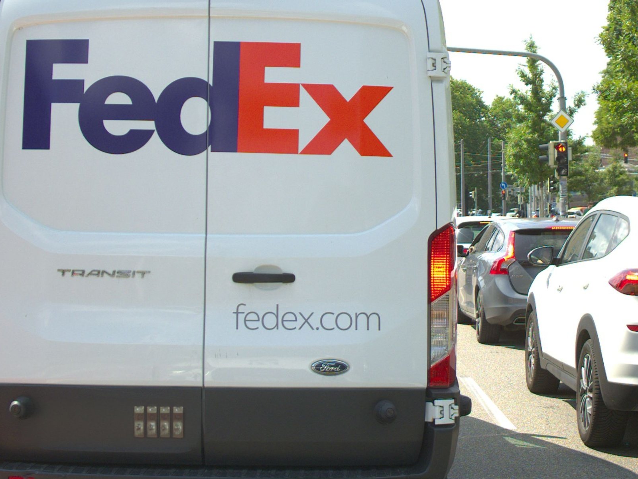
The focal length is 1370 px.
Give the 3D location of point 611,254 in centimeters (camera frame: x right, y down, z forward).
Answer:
(182, 9, 852)

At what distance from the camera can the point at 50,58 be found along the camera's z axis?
5.26 meters

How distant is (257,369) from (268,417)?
18 centimetres

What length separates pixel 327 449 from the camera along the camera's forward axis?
509 centimetres

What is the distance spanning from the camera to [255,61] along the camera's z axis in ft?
17.2

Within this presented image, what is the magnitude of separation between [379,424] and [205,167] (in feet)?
3.83

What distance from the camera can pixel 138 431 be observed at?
17.1 ft

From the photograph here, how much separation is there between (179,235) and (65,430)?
0.85 m

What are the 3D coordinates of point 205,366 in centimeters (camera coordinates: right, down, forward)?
(-42, 47, 510)

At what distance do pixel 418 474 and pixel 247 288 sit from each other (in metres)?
0.95

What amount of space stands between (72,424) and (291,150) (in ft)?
4.33

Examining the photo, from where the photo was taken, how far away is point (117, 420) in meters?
5.19

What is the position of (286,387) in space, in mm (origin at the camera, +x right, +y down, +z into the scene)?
(-120, 548, 5096)

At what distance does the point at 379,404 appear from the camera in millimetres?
5100

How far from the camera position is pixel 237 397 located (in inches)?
201

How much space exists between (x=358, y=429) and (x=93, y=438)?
0.98 metres

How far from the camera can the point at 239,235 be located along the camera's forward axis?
5145 mm

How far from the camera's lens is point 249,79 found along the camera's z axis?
5193mm
